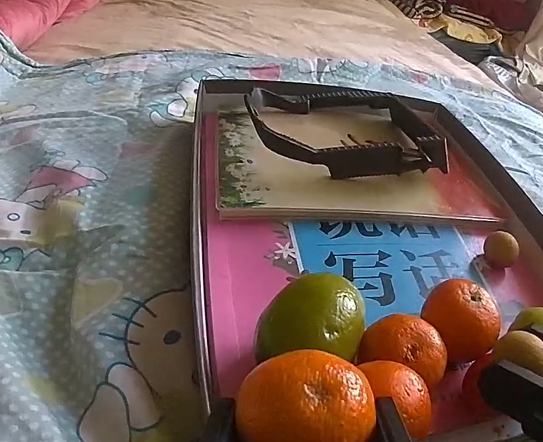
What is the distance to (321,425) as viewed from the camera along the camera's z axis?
89mm

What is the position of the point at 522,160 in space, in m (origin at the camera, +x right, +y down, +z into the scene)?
(0.274, -0.080, 0.387)

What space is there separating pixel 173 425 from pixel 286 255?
0.362ft

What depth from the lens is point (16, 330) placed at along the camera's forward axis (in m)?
0.16

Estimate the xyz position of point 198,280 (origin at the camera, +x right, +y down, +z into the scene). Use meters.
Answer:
(-0.030, 0.024, 0.163)

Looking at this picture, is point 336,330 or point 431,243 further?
point 431,243

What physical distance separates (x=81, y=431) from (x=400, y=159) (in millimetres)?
240

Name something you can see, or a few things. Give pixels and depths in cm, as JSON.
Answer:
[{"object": "big green fruit", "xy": [312, 316], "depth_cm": 14.0}, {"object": "grey-rimmed tray", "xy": [199, 264], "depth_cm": 17.0}]

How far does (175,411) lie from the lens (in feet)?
0.47

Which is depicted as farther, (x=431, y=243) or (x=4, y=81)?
(x=4, y=81)

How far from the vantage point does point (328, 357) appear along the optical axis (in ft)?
0.35

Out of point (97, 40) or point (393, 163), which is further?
point (97, 40)

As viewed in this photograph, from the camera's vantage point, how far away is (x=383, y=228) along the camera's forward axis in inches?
9.67

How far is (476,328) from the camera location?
0.518 ft

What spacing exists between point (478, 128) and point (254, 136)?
28.7 cm

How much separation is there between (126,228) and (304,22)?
2.158 ft

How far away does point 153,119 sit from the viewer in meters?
0.32

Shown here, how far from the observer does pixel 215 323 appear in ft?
0.59
